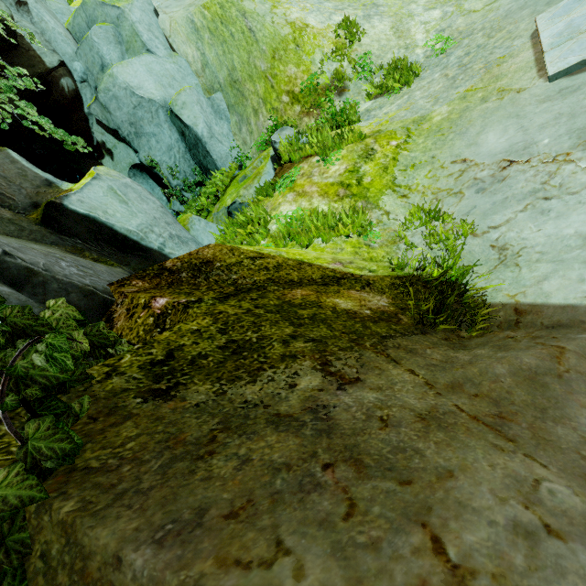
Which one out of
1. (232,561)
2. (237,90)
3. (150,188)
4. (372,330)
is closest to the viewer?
(232,561)

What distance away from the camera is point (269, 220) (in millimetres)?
5113

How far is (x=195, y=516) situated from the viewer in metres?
0.90

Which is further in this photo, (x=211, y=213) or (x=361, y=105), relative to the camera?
(x=211, y=213)

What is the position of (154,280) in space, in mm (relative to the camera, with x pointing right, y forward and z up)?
(-1184, 2500, 105)

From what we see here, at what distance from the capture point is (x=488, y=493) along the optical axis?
3.73 feet

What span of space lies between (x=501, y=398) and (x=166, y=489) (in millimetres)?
1777

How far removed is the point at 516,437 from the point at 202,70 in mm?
12394

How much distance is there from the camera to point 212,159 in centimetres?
997

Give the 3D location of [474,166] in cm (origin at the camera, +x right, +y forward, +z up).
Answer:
(273, 439, 190)

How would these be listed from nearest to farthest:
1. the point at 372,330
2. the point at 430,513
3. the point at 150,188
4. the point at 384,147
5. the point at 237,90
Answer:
the point at 430,513 → the point at 372,330 → the point at 384,147 → the point at 237,90 → the point at 150,188

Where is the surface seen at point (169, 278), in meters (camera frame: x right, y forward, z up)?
(-1.07, 2.55, 0.12)

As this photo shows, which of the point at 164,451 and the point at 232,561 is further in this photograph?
the point at 164,451

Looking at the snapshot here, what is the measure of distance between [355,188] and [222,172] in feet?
17.0

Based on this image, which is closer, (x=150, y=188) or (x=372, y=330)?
(x=372, y=330)

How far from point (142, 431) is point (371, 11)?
1229 cm

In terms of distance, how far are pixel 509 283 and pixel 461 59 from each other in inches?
249

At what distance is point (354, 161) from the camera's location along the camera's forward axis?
5.58 metres

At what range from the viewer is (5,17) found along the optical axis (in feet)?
22.1

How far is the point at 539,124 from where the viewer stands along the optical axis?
4031 millimetres

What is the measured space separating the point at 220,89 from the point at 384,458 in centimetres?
1187

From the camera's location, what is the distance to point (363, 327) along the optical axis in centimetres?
222

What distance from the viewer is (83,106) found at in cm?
977
